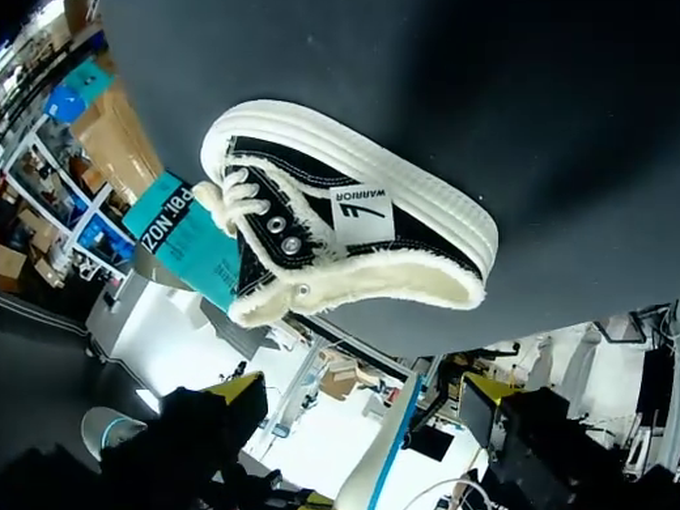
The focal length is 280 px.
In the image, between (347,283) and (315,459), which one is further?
(315,459)

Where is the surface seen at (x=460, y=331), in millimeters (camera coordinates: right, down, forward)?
(161, 101, 332)

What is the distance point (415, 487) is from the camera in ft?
7.834

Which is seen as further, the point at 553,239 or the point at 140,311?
the point at 140,311

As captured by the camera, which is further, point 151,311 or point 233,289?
point 151,311

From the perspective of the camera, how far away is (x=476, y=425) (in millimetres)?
73

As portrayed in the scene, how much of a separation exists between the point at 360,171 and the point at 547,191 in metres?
0.111

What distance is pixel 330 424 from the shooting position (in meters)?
2.766

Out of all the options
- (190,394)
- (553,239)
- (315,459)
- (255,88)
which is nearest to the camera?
(190,394)

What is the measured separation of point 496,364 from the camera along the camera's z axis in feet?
7.531

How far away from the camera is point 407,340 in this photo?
510 mm

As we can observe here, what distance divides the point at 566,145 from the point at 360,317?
19.76 inches

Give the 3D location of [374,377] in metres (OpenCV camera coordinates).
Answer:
(0.182, 0.660, 1.375)

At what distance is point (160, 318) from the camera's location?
2.929 m

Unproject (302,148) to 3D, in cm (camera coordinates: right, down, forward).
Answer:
(-2.5, -6.9, 16.7)

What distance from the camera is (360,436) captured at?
8.925ft

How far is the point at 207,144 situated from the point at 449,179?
0.190m

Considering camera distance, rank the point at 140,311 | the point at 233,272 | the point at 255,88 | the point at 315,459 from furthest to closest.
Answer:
the point at 140,311 → the point at 315,459 → the point at 233,272 → the point at 255,88

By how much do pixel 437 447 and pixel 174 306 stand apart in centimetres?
360.0

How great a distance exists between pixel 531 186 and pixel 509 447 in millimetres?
132

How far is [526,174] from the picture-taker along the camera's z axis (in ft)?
0.392

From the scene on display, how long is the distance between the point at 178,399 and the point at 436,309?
0.305 m

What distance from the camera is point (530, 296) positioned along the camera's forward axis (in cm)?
19.3
